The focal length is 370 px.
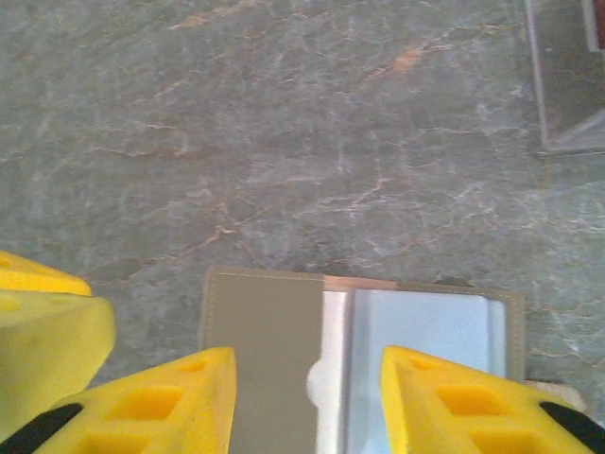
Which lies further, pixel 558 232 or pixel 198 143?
pixel 198 143

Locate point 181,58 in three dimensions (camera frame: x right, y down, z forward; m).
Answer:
(-0.093, -0.123, 0.273)

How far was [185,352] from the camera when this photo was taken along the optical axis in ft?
0.768

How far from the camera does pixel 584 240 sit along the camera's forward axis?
16.7 cm

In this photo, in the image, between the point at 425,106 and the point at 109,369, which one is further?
the point at 109,369

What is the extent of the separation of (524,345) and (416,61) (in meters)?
0.158

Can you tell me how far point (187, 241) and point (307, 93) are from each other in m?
0.124

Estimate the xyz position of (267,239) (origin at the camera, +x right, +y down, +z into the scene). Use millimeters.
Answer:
(-24, 10, 225)

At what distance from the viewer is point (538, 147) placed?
7.07 inches

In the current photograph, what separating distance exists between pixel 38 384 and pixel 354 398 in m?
0.144

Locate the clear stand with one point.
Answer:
[567, 85]

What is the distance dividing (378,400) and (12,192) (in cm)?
34.4

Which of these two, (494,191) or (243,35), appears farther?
(243,35)

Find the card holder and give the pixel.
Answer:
(274, 322)

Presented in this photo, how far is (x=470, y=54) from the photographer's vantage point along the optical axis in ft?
0.651

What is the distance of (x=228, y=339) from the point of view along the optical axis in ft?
0.541

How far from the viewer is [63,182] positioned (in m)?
0.299

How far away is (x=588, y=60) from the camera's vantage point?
0.176m

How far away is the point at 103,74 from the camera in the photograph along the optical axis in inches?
11.87
